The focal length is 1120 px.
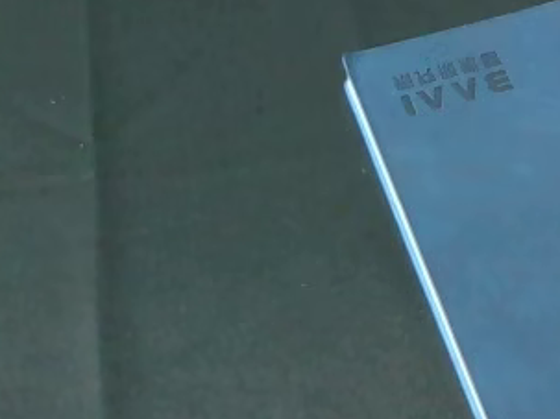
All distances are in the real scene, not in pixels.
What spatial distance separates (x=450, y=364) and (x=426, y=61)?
0.123 metres

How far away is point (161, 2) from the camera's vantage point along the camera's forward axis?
19.17 inches

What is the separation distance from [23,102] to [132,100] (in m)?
0.046

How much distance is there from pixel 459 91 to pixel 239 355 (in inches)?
5.18

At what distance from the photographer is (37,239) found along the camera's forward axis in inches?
16.71

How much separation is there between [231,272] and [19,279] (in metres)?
0.079

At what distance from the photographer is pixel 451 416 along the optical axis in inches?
14.59

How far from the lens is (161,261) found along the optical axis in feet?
1.359

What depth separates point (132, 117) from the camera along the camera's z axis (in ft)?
1.489

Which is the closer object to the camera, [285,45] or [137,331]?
[137,331]

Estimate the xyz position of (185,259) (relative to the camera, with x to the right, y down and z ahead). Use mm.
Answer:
(-35, 18, 414)

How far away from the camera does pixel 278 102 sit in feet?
1.482

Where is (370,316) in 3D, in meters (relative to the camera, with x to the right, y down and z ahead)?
(0.032, 0.037, 0.394)

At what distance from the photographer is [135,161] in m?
0.441

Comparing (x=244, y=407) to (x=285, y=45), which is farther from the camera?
(x=285, y=45)

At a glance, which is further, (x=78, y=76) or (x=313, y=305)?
(x=78, y=76)

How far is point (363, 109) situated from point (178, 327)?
0.356 ft

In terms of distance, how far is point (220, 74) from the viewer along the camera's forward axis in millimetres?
462

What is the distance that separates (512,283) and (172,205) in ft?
0.427

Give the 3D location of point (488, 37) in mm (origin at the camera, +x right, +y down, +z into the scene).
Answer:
(82, -67, 440)

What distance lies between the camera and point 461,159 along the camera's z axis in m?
0.412
